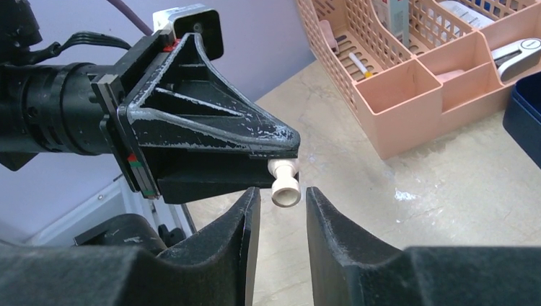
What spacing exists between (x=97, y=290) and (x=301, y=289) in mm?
353

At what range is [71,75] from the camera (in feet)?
0.624

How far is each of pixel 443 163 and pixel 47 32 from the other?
546 mm

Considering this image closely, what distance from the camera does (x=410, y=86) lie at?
40.4 centimetres

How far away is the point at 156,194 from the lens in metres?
0.184

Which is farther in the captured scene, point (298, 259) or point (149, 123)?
point (298, 259)

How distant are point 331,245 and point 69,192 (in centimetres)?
62.5

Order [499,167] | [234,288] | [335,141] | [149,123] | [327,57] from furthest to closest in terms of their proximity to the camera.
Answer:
[327,57] > [335,141] > [499,167] > [149,123] > [234,288]

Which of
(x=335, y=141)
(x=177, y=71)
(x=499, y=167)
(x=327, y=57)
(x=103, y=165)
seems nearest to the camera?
(x=177, y=71)

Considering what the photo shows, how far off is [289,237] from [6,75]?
1.027ft

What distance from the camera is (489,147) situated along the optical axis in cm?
36.7

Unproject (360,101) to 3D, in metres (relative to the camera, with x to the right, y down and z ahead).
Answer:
(0.113, -0.064, 0.389)

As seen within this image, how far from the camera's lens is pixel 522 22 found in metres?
0.371

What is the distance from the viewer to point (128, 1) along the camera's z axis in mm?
458

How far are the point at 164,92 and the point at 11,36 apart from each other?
0.300 ft

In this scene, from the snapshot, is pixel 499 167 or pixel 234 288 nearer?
pixel 234 288

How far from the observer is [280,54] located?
0.605 m

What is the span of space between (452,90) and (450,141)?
65mm

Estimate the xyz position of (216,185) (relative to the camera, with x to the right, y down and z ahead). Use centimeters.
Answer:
(-3.0, 1.8, 17.6)

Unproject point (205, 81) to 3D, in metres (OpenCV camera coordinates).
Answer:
(-0.040, -0.045, 0.200)

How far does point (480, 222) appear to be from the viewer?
32.0 centimetres

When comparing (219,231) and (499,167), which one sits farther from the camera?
(499,167)

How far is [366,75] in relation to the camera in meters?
0.505
